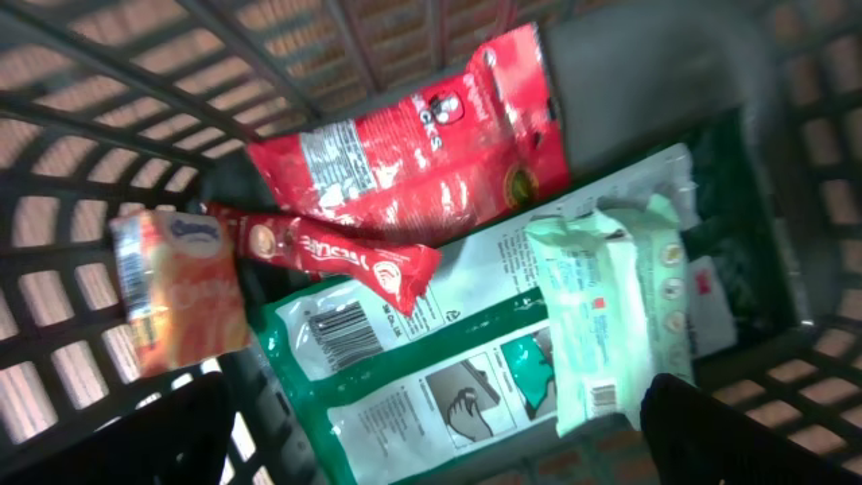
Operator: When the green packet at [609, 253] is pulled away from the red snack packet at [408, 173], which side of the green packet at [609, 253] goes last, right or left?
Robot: left
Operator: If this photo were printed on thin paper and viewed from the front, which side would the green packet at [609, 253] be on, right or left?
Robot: right
